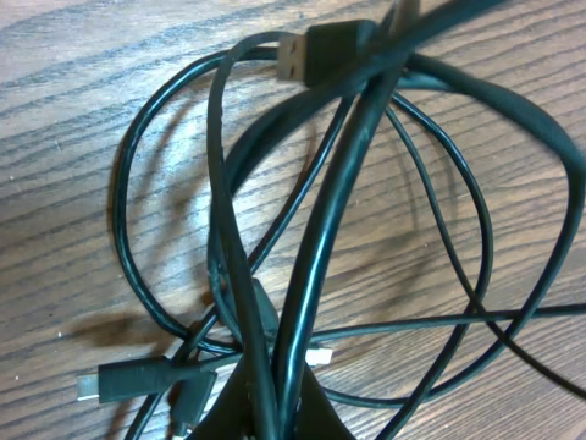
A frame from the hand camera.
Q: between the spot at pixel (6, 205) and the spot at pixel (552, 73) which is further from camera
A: The spot at pixel (552, 73).
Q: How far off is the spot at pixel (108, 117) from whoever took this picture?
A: 14.7 cm.
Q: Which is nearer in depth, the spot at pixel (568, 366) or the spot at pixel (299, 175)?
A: The spot at pixel (299, 175).
